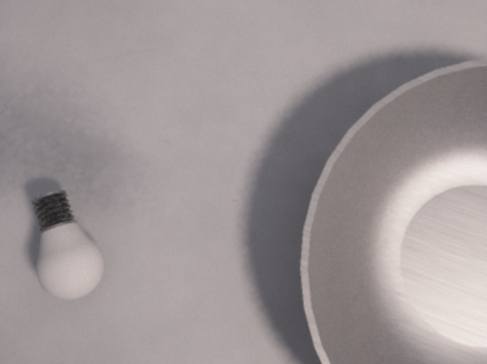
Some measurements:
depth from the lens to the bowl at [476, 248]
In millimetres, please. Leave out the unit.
245
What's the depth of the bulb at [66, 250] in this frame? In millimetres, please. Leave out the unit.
228
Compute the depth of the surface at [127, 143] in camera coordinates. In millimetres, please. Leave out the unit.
261
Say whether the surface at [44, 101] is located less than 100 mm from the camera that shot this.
No
